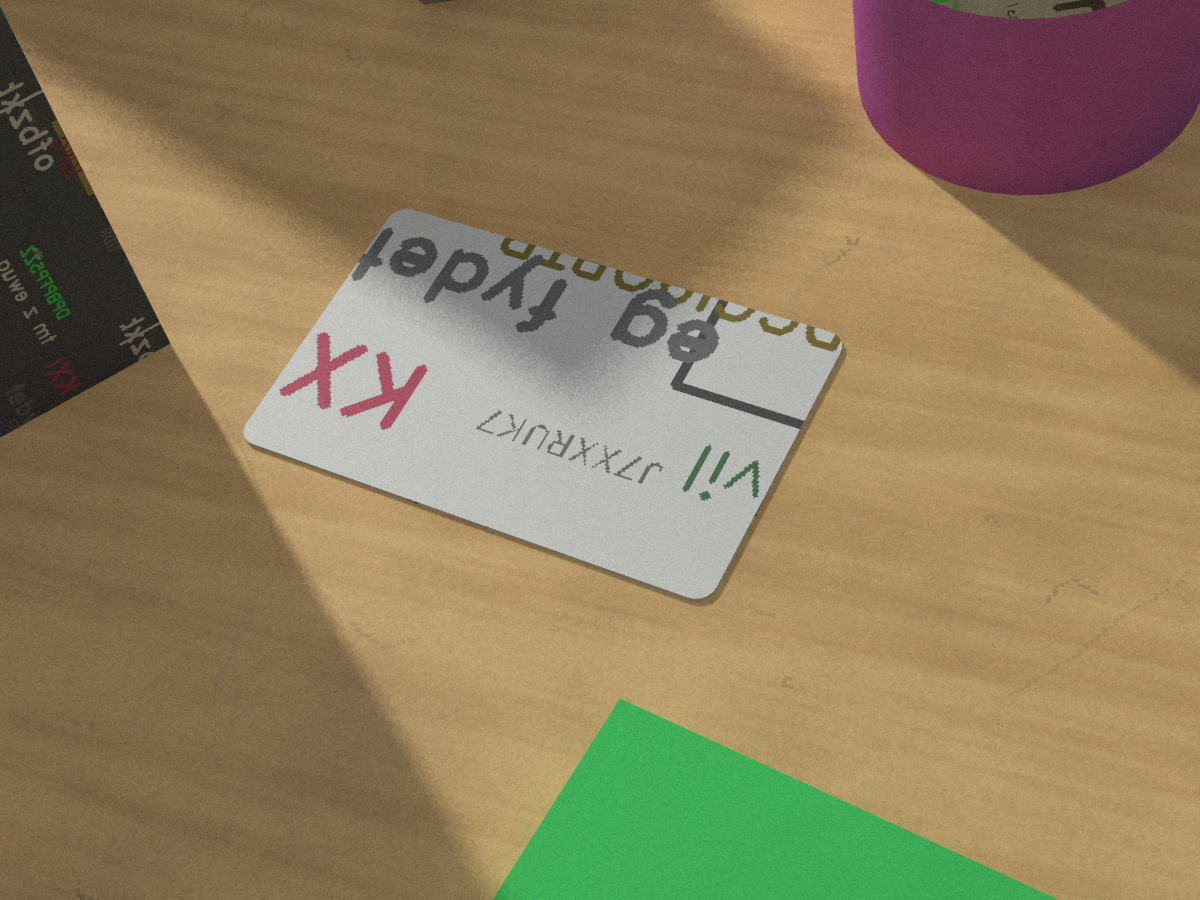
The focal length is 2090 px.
[request] For this image, determine the depth of the card at [550, 400]. Roughly is fine. Answer in a sentence.
[reply] In camera coordinates, the card at [550, 400] has a depth of 0.34 m.
[request] At what distance from the camera does the point at [557, 385] appear? Roughly is fine. Answer in a sentence.
[reply] In this image, the depth of the point at [557, 385] is roughly 0.34 m.
[request] Would you say the point at [583, 766] lies more than 0.1 m from where the camera is?
[reply] Yes
